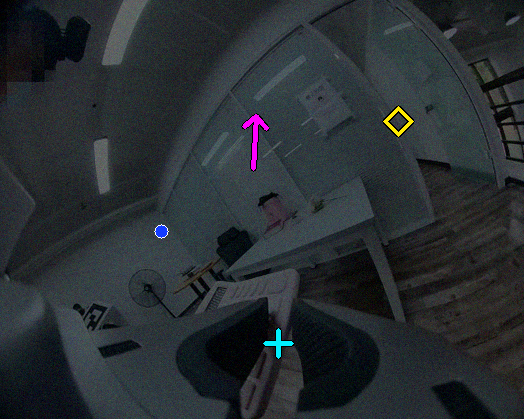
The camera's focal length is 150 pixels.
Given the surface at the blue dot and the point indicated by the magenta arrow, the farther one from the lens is the surface at the blue dot.
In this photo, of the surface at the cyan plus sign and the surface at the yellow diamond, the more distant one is the surface at the yellow diamond.
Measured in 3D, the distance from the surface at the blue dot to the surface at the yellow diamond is 4.94 m.
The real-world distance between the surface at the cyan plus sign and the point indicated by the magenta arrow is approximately 1.93 m.
